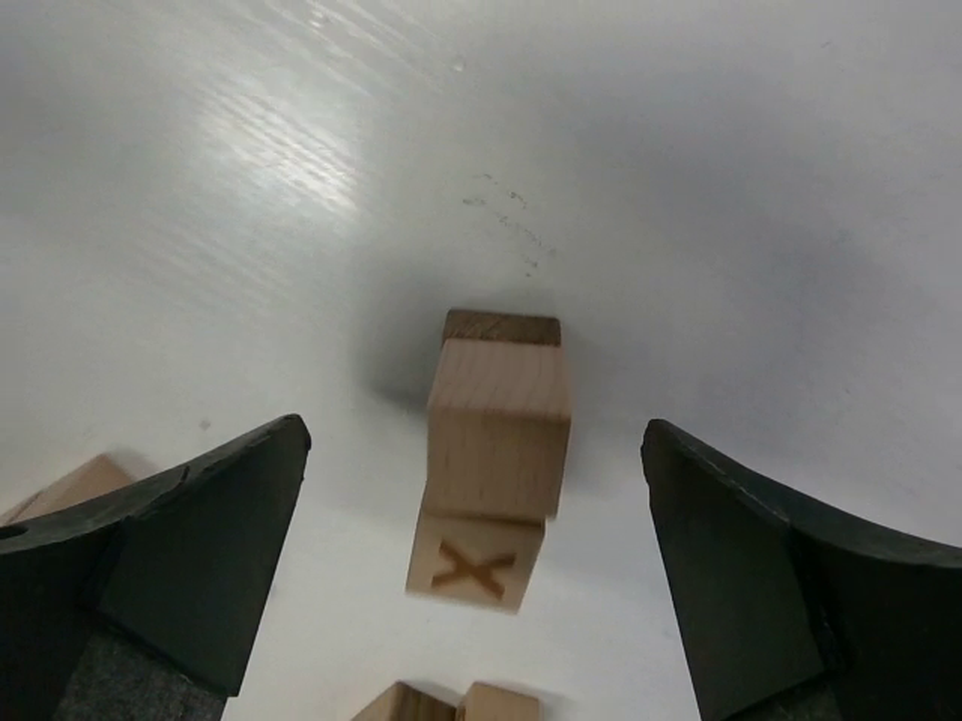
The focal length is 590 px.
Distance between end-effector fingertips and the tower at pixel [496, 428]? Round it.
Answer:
3 centimetres
